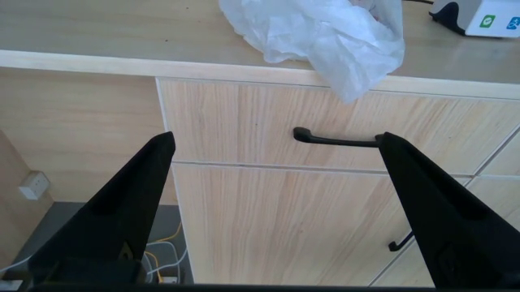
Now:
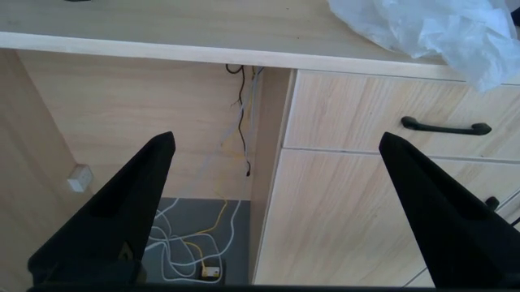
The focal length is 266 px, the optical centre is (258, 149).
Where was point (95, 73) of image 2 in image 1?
[35, 78]
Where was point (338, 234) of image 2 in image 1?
[267, 250]
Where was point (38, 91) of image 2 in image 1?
out of view
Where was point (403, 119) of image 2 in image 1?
[295, 131]
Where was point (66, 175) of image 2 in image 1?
[17, 182]
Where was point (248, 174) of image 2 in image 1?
hidden
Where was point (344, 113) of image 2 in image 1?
[226, 124]
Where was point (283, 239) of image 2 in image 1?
[209, 254]
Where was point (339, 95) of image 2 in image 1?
[212, 104]
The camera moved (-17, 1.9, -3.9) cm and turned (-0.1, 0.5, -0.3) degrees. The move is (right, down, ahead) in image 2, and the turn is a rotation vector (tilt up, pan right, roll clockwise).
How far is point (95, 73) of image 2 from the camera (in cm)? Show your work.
Same point in image 1: (35, 78)
Lens distortion: small
Corrected for the turn = (35, 78) rotated by (0.1, -0.5, 0.3) degrees = (31, 76)
Disparity in x = 31 − 95 = -64 px
Pixels from centre = 31 − 258 = -227 px
Depth = (focal length × move right − pixels from centre × move ahead) ÷ disparity = (266 × (-17) − (-227) × (-3.9)) ÷ (-64) = (-4522 − 885.3) ÷ (-64) = -5407.3 ÷ (-64) = 84.5 cm
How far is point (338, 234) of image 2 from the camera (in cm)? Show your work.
Same point in image 1: (267, 250)
Lens distortion: small
Corrected for the turn = (267, 250) rotated by (0.1, -0.5, 0.3) degrees = (264, 249)
Disparity in x = 264 − 338 = -74 px
Pixels from centre = 264 − 258 = 6 px
Depth = (focal length × move right − pixels from centre × move ahead) ÷ disparity = (266 × (-17) − 6 × (-3.9)) ÷ (-74) = (-4522 − (-23.4)) ÷ (-74) = -4498.6 ÷ (-74) = 60.8 cm
